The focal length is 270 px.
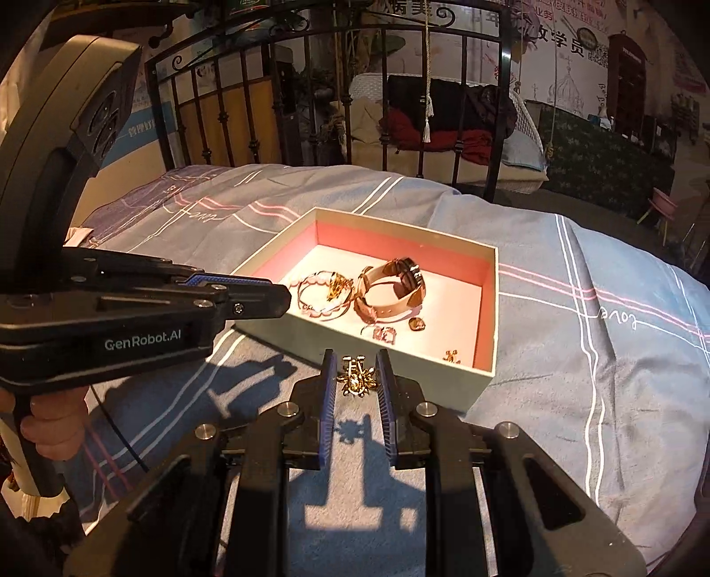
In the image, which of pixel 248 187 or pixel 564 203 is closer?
pixel 248 187

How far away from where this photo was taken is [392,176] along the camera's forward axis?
45.5cm

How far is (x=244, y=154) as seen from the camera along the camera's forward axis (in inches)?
33.02

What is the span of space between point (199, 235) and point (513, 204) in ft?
5.719

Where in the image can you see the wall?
(577, 55)

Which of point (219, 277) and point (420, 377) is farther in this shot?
point (420, 377)

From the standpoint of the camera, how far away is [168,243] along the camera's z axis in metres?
0.341

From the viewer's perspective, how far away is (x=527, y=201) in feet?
5.090

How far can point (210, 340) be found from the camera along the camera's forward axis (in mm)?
80

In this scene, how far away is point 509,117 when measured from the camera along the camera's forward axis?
1161 mm

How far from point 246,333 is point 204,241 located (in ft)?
0.581

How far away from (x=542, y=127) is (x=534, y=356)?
223.3cm

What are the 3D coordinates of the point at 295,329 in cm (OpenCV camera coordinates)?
(-3.8, 2.8, 17.6)

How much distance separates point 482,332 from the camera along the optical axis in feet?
0.652

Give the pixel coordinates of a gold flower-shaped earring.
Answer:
(356,377)

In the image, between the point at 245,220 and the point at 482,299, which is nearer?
the point at 482,299

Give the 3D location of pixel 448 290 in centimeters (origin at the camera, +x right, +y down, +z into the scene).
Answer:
(9.3, 0.3, 25.8)

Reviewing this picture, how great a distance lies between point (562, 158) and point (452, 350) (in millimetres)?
2342

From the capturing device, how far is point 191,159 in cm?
88.6
